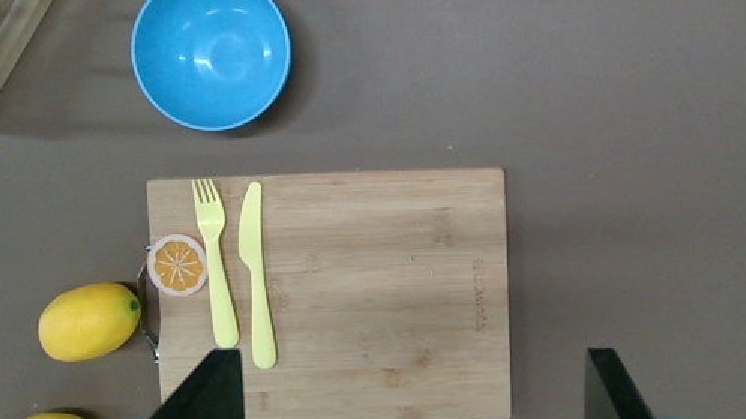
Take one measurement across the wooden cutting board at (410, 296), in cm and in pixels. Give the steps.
Real size ≈ 25.2 cm
Edge pixels: (234, 302), (507, 293)
Apparent size = √((507 − 234)² + (302 − 293)²) = 273 px
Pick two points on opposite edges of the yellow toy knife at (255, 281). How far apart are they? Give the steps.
Real size ≈ 16.5 cm
Edge pixels: (247, 191), (263, 368)
Apparent size = √((263 − 247)² + (368 − 191)²) = 178 px
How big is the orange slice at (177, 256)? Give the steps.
Real size ≈ 5.6 cm
Edge pixels: (177, 235), (177, 295)
Apparent size = 295 − 235 = 60 px
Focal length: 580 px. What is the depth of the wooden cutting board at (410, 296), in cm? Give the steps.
Depth = focal length × real size / apparent size = 580 × 25.2 / 273 = 53.5 cm
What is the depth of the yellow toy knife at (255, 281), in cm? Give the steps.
Depth = focal length × real size / apparent size = 580 × 16.5 / 178 = 53.8 cm
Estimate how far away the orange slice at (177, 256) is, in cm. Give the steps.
Depth = focal length × real size / apparent size = 580 × 5.6 / 60 = 54.1 cm
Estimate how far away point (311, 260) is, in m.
0.54
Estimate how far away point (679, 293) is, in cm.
54.8
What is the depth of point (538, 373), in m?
0.55
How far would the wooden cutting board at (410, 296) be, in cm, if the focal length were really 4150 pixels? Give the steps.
Depth = focal length × real size / apparent size = 4150 × 25.2 / 273 = 383.1 cm
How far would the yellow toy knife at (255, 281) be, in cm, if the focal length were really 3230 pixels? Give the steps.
Depth = focal length × real size / apparent size = 3230 × 16.5 / 178 = 299.4 cm
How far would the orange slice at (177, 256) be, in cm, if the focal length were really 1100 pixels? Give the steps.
Depth = focal length × real size / apparent size = 1100 × 5.6 / 60 = 102.7 cm
